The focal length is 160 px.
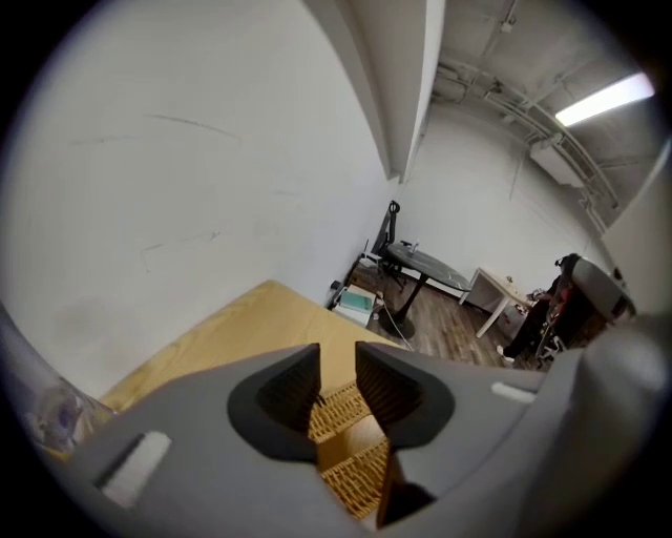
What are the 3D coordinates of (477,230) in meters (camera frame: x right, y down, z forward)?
(2.275, -0.591, 2.059)

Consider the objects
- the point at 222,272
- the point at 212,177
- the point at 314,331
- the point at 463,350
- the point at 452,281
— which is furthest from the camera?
the point at 463,350

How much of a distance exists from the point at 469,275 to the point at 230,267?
3258 mm

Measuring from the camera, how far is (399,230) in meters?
2.465

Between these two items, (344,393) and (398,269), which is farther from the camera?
(398,269)

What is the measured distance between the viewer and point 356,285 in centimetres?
162.7

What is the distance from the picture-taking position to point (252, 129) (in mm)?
170

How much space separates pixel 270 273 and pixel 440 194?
270.9 centimetres

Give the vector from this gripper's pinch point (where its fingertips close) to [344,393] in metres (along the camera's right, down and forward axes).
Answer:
(0.001, 0.112, 0.064)

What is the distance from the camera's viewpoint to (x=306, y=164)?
1.057 ft

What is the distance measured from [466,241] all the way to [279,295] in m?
2.942

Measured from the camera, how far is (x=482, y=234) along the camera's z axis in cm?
204.8

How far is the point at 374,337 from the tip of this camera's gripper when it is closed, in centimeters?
25.3

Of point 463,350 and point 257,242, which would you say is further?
point 463,350

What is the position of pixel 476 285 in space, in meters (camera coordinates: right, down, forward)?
(2.477, 0.333, 2.297)

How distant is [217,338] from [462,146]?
3.268m

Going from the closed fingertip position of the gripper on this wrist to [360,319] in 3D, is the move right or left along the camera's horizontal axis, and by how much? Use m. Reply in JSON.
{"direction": "right", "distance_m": 0.153}

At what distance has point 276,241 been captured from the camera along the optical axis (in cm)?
35.0

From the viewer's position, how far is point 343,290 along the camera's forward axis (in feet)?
4.459

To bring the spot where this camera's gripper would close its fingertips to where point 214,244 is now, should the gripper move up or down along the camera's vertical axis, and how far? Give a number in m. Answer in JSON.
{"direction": "up", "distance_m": 0.087}

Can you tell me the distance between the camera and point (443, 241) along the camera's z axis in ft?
7.533

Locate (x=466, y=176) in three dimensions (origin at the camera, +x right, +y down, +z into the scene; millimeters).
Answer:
(2000, -1412, 1851)

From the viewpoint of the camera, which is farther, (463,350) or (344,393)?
(463,350)

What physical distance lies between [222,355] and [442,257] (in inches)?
115.91

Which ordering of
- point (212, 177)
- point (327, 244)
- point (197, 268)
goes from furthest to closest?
point (327, 244), point (197, 268), point (212, 177)

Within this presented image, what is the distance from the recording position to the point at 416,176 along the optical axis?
2107 millimetres

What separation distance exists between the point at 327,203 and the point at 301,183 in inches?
7.14
